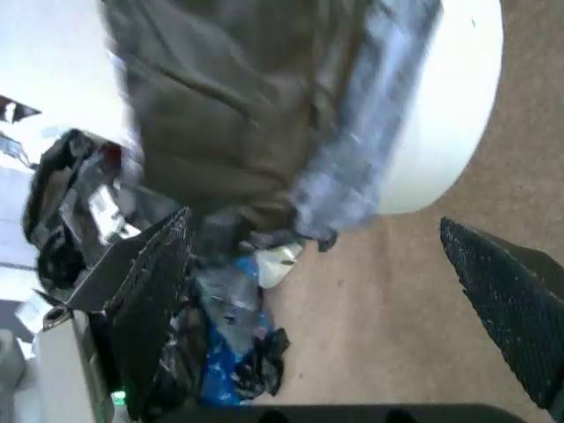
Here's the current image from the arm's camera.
> Of the spot at pixel (182, 335) and the spot at pixel (495, 181), which is a longer way from the camera? Tell me briefly.
It would be the spot at pixel (182, 335).
> how far away is the spot at pixel (343, 360) from the camera in this shot
Tell me briefly.
Roughly 57.9 cm from the viewpoint.
> Which is farther from the spot the photo was taken from, the spot at pixel (263, 273) or the spot at pixel (482, 216)? Tell me briefly.
The spot at pixel (263, 273) is further.
> If you stretched a string from the spot at pixel (482, 216) straight to the spot at pixel (182, 335), how long would it be? Tell me briefly.
Approximately 63.2 cm.
> Compute the depth of the spot at pixel (86, 219) in camera coordinates. Tell me briefly.
The spot at pixel (86, 219) sits about 69.8 cm away.
